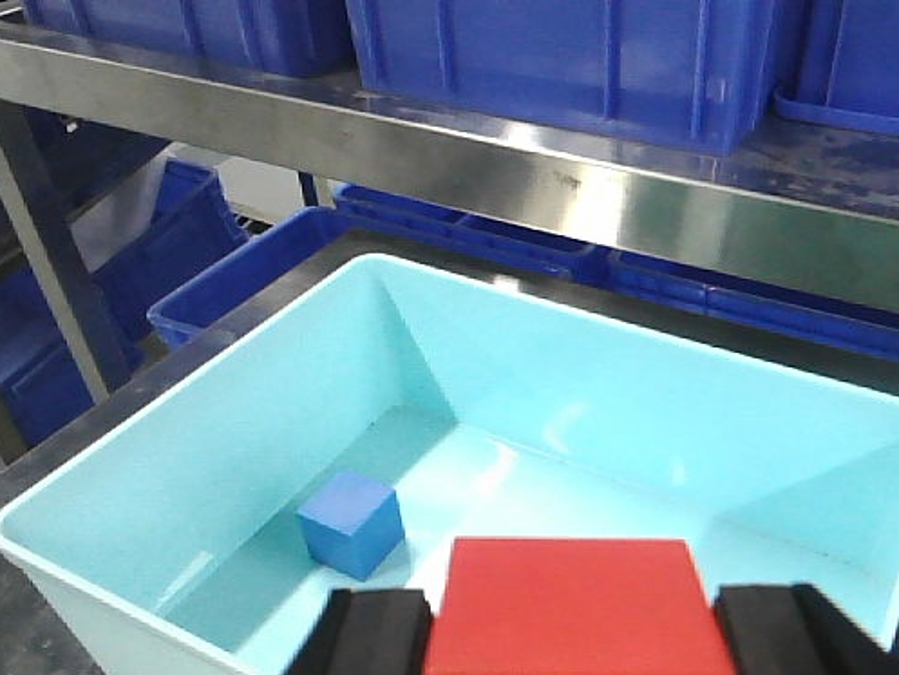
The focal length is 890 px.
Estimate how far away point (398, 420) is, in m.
0.531
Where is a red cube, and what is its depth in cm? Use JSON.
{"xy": [572, 634], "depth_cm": 10.3}
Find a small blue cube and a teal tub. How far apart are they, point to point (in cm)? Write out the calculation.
Small blue cube: at (353, 525), depth ~ 41.9 cm
Teal tub: at (98, 545), depth ~ 38.2 cm
Offset in the image plane ~ 9.9 cm
Depth offset = 41.9 - 38.2 = 3.7 cm
Distance = sqrt(offset in the image plane**2 + depth offset**2) = sqrt(9.9**2 + 3.7**2) = 10.6 cm
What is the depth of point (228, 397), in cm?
42.6
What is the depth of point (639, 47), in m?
0.613
